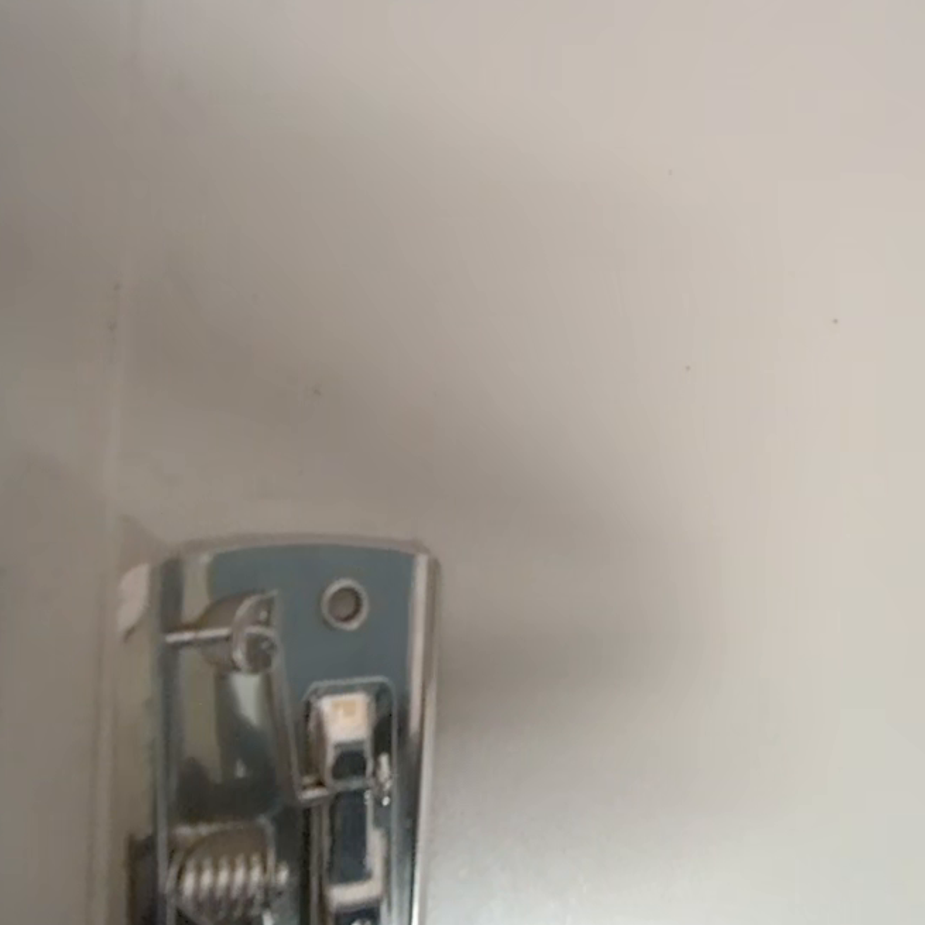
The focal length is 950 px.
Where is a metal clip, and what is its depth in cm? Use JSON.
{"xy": [273, 643], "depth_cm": 10.4}
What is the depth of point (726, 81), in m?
0.15
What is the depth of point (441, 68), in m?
0.12
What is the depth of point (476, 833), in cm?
12.8
